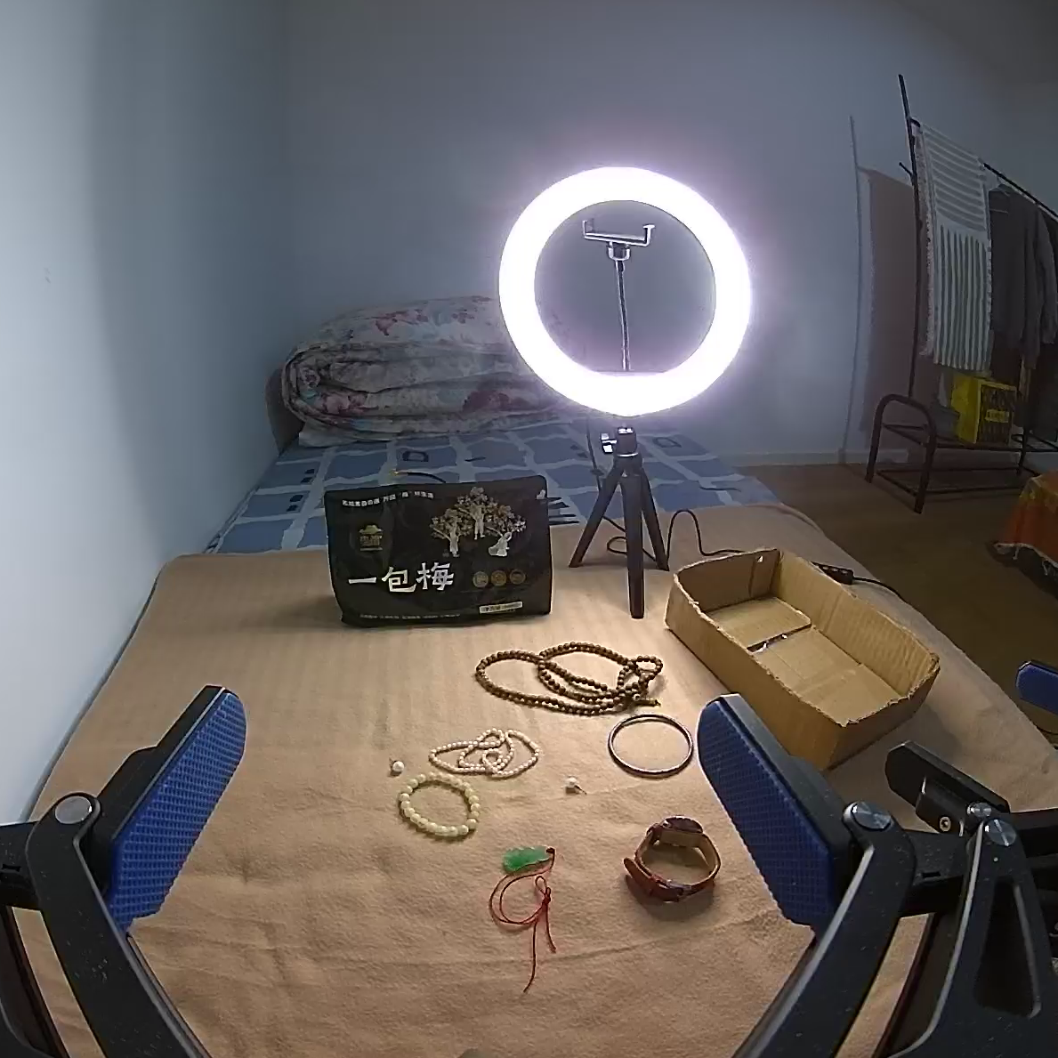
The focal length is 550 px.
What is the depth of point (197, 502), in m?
0.837
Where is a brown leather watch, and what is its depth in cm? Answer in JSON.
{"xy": [673, 860], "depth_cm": 31.2}
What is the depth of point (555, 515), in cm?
87.7
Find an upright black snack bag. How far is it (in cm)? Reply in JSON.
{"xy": [441, 554], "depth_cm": 58.6}
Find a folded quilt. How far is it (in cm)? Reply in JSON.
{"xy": [411, 370], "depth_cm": 127.3}
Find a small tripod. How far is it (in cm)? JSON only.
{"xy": [627, 475], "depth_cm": 59.0}
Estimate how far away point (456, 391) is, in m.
1.311
